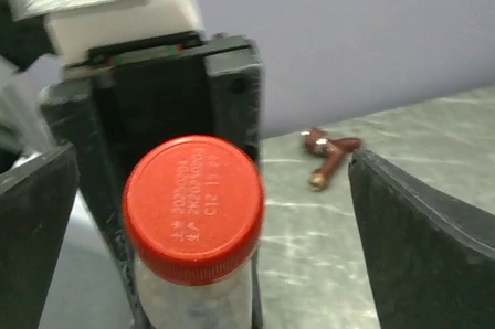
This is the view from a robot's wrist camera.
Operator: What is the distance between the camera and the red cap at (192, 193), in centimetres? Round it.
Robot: Roughly 13 cm.
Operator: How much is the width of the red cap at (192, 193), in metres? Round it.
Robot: I'd estimate 0.04 m.
